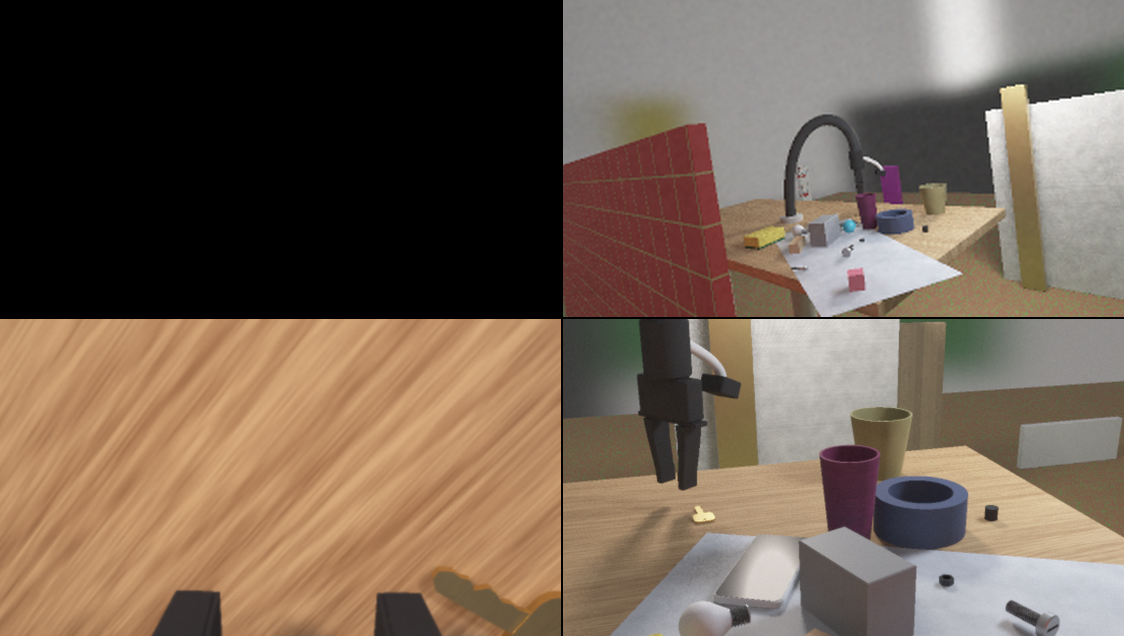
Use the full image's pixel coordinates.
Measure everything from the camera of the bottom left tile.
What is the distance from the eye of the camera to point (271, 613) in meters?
0.156

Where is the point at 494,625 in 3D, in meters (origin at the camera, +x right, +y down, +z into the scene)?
(0.057, 0.039, 0.154)

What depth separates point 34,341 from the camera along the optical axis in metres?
0.131

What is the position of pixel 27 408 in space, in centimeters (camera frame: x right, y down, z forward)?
(-5.7, -1.6, 13.7)

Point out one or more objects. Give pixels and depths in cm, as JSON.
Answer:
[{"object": "key", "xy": [536, 630], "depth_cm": 15.0}]

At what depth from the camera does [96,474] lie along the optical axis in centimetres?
14.3

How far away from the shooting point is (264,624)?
6.20 inches

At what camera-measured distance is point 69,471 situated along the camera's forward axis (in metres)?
0.143

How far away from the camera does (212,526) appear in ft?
0.481

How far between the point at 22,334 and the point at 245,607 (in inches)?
3.28

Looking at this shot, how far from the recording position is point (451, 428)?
133 mm

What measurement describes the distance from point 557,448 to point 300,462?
0.060m

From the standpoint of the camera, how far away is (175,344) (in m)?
0.129
